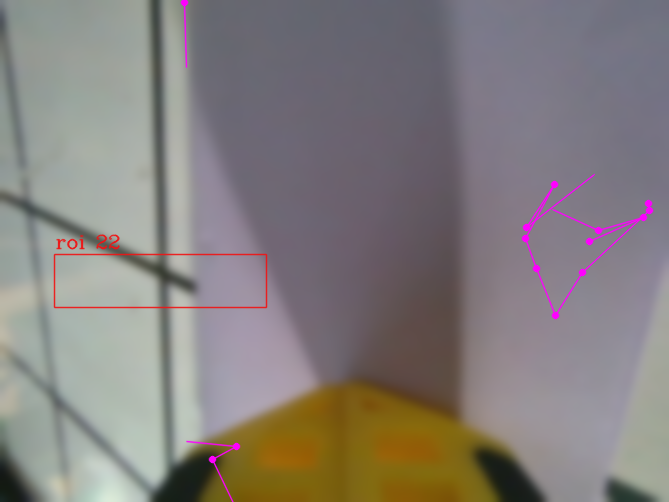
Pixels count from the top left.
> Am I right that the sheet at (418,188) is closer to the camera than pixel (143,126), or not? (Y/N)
Y
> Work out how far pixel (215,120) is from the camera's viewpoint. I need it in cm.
about 10.0 centimeters
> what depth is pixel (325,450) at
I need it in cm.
about 6.4 centimeters
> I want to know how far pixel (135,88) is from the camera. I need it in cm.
about 11.6 centimeters
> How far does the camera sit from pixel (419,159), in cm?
about 7.3 centimeters
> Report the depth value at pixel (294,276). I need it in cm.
about 9.6 centimeters
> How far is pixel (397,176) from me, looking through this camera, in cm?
about 7.6 centimeters
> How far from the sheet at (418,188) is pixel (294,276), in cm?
about 3.7 centimeters
